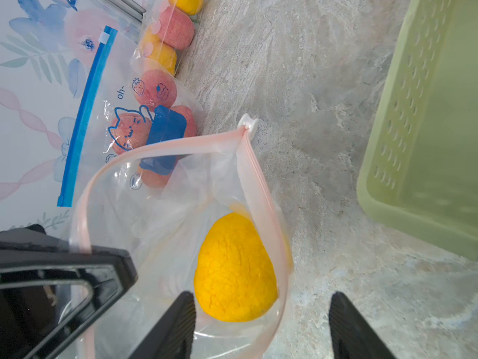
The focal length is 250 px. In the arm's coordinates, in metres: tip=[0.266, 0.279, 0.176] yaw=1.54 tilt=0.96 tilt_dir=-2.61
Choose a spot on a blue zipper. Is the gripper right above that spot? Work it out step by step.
Blue zipper: at (87, 117)
Where the gripper would land: (375, 274)
Error right in the image ≈ -0.306 m
Error up in the image ≈ 0.175 m
Image right, in the arm's axes = (cos(yaw), sin(yaw)) = (cos(1.54), sin(1.54)) = (0.031, 1.000)
Image up, in the arm's axes = (-sin(yaw), cos(yaw)) = (-1.000, 0.031)
Move = error right · image right + error up · image up = -0.306 · (0.031, 1.000) + 0.175 · (-1.000, 0.031) = (-0.184, -0.301) m
New position = tip + move = (0.266, 0.279) + (-0.184, -0.301) = (0.082, -0.022) m
Distance to move = √((-0.184)² + (-0.301)²) = 0.353 m
Lined up (within 0.02 m)? 0.353 ≥ 0.02, so no
